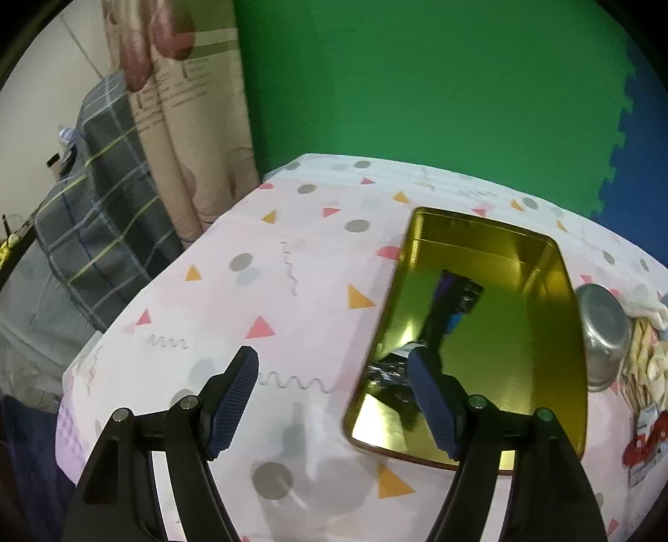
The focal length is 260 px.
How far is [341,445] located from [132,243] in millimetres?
658

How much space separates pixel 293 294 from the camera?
0.850 feet

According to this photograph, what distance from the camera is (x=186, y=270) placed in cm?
30.8

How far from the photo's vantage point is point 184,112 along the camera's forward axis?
29.6 cm

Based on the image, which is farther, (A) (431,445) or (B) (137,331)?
(B) (137,331)

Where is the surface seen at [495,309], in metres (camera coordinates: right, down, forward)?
(0.161, 0.026, 0.217)

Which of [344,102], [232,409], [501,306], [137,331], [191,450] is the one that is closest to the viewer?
[191,450]

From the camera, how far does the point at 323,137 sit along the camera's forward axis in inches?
19.38

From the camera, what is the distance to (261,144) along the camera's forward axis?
0.579 metres

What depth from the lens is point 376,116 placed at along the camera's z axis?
405 millimetres

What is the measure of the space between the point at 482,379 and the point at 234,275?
28.0 cm

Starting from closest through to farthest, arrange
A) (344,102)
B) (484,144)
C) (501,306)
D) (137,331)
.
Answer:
(501,306), (137,331), (484,144), (344,102)

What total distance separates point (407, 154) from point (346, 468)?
487mm

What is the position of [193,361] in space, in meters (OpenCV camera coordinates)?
(-0.137, 0.078, 0.218)

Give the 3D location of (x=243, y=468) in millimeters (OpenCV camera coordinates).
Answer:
(-69, 144, 152)

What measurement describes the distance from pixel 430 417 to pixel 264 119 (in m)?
0.655

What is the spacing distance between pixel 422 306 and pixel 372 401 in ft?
0.332

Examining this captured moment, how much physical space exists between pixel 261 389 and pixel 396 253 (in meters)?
0.198

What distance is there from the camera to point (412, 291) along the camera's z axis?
9.63 inches

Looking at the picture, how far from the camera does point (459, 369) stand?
18.6 centimetres

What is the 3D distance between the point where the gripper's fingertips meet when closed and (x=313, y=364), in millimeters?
86

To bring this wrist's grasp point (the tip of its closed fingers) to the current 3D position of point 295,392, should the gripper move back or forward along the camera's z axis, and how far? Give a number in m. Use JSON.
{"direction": "forward", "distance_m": 0.062}

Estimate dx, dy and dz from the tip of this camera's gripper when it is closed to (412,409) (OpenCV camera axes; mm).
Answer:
(60, 61, 41)

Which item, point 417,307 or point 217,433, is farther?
point 417,307

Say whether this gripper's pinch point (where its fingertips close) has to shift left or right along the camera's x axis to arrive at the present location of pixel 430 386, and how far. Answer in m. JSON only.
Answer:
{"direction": "right", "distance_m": 0.037}

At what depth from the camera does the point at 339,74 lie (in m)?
0.373

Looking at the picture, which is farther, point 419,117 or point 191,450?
point 419,117
